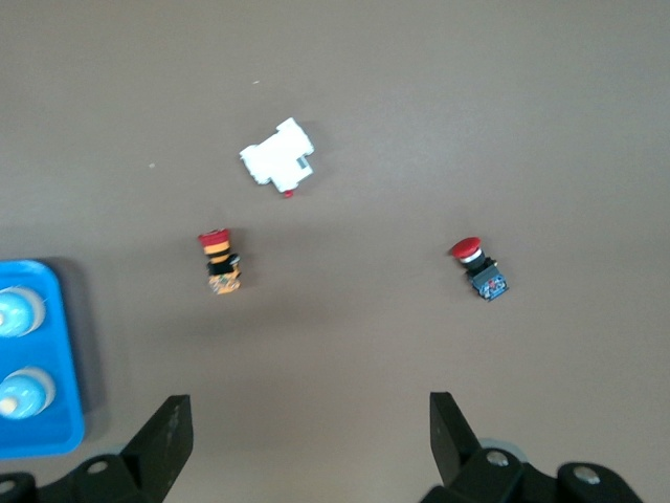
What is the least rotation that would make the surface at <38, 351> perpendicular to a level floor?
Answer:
roughly 90 deg
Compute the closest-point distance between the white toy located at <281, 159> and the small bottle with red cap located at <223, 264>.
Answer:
roughly 7.0 cm
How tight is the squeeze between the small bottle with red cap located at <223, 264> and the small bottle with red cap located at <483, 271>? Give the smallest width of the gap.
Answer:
roughly 26.3 cm
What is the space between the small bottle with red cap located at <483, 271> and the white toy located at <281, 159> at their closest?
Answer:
roughly 19.8 cm
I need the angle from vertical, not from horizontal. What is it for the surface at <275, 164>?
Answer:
roughly 88 deg
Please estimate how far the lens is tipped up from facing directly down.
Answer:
roughly 9 deg
